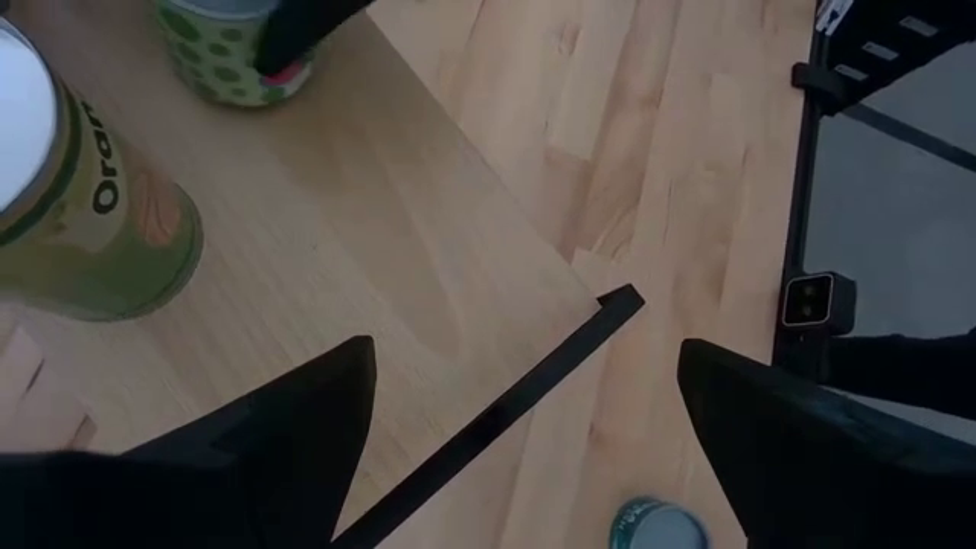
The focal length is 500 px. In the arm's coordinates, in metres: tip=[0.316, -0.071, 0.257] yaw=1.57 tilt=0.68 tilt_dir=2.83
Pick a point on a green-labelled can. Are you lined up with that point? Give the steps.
Green-labelled can: at (99, 220)
Where the gripper would land if it went straight down: (453, 396)
Error right in the image: about -0.113 m
Error up in the image: about 0.043 m
Image right, in the arm's axes = (cos(yaw), sin(yaw)) = (cos(1.57), sin(1.57)) = (0.001, 1.000)
Image up, in the arm's axes = (-sin(yaw), cos(yaw)) = (-1.000, 0.001)
Move = error right * image right + error up * image up = -0.113 * (0.001, 1.000) + 0.043 * (-1.000, 0.001) = (-0.043, -0.113) m
Goal = tip + move = (0.316, -0.071) + (-0.043, -0.113) = (0.273, -0.184) m
Length of the move = sqrt((-0.043)^2 + (-0.113)^2) = 0.121 m
Lined up (within 0.02 m)? 0.121 >= 0.02, so no
